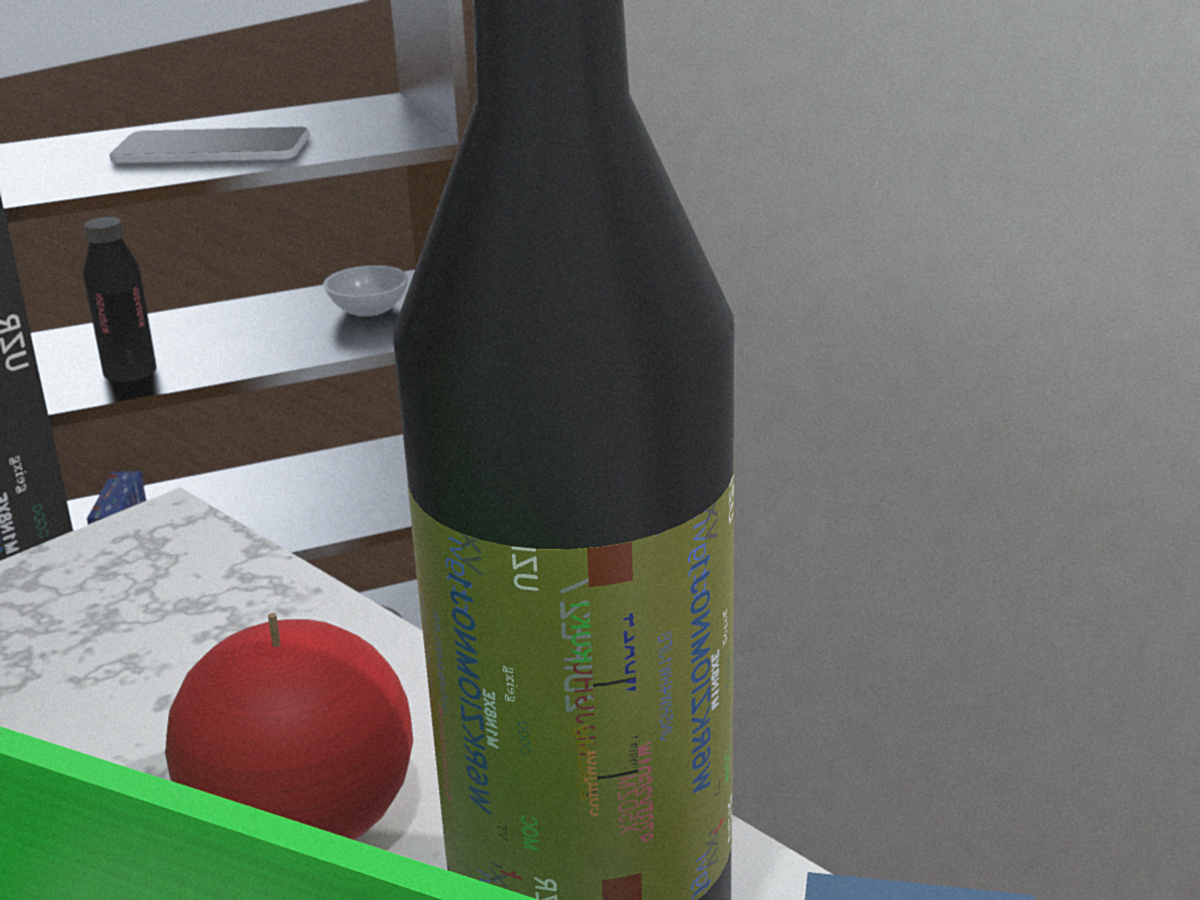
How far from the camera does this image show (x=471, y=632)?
352 millimetres

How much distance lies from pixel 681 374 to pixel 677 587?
2.01 inches

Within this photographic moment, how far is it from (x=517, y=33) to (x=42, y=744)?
0.17 m

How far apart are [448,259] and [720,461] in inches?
2.94

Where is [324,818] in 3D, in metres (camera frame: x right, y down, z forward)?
(-0.077, 0.103, 0.442)

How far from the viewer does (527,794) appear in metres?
0.37

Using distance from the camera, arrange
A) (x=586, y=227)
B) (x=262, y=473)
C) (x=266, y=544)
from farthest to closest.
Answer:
(x=262, y=473) → (x=266, y=544) → (x=586, y=227)

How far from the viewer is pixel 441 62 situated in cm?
136.0

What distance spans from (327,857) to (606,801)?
0.09m

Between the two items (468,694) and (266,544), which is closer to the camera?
(468,694)

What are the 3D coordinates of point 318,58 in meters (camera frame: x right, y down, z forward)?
(-0.872, -1.213, 4.878)

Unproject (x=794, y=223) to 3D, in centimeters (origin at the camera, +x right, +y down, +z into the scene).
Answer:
(8.6, -10.0, 69.2)

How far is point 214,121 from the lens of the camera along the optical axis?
1454 mm

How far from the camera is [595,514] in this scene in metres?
0.33

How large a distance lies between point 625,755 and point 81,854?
0.12 metres

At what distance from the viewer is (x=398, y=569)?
2.16m

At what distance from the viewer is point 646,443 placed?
0.33m

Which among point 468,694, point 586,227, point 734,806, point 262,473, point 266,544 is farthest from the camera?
point 262,473

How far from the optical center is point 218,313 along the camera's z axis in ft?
4.98

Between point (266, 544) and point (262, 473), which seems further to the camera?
point (262, 473)

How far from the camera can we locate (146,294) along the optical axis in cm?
312.1

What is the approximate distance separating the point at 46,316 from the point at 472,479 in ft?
9.54

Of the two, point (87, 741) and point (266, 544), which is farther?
point (266, 544)
